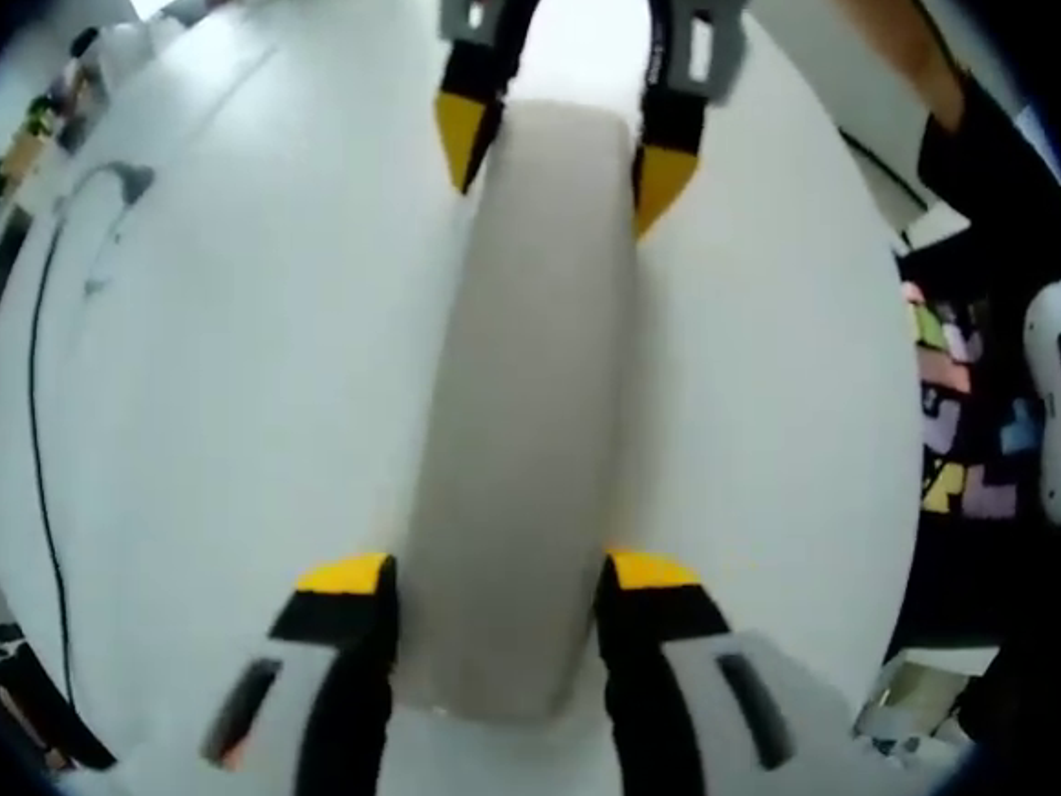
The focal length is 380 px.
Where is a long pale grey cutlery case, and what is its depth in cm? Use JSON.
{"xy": [525, 374], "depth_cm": 10.4}
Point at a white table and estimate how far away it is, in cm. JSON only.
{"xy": [233, 319], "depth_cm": 14.2}
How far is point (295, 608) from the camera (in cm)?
6.9
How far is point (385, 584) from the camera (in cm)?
8.8
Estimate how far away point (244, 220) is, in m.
0.157
